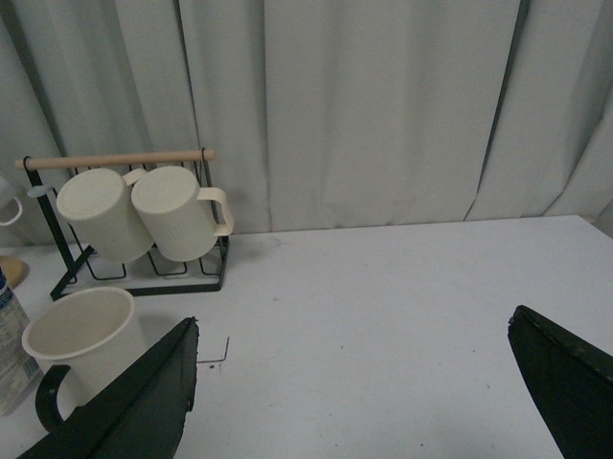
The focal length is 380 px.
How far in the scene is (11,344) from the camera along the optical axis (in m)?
0.342

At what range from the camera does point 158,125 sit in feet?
1.658

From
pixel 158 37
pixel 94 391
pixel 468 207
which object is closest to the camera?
pixel 94 391

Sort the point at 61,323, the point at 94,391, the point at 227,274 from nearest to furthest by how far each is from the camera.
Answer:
the point at 94,391 < the point at 61,323 < the point at 227,274

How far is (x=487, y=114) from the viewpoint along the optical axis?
53.6 centimetres

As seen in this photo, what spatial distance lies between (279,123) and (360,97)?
114 mm

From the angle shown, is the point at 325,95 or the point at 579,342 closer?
the point at 579,342

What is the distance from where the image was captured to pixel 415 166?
0.580m

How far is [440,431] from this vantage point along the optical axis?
341 millimetres

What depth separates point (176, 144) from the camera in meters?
0.522

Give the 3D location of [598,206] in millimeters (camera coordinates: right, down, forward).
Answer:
(514, -50, 666)

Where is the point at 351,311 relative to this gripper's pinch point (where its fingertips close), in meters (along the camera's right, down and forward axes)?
(0.048, 0.075, 0.381)

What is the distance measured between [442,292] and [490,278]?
8.1 centimetres

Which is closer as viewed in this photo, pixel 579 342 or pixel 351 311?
pixel 579 342

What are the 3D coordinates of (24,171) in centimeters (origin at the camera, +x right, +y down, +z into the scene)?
(-38.7, -8.6, 51.7)

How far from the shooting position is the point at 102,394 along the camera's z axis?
0.234 feet

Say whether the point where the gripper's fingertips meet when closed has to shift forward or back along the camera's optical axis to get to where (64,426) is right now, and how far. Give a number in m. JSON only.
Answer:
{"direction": "back", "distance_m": 0.036}

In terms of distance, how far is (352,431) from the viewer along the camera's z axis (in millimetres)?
343

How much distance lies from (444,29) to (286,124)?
23.0 centimetres

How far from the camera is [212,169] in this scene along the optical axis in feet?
1.813

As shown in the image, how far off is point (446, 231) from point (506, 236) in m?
0.094

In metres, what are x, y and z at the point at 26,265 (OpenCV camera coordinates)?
(-0.433, 0.048, 0.583)

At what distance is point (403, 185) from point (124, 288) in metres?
0.437

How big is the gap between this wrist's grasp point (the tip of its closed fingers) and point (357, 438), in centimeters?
28.9

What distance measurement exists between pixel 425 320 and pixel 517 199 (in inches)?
12.55

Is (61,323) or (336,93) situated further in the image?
(336,93)

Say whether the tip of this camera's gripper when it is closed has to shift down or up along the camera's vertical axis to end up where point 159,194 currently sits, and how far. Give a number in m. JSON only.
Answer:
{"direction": "up", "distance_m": 0.067}
